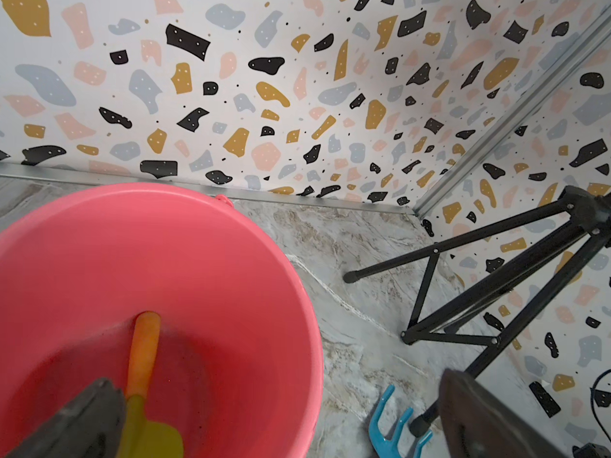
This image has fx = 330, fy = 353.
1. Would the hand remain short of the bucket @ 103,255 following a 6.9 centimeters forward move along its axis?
yes
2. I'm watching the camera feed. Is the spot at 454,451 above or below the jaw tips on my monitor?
below
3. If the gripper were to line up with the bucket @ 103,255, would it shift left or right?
left
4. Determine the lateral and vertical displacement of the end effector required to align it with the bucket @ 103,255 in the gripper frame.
left by 14.2 centimeters, down by 6.3 centimeters
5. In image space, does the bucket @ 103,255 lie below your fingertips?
no
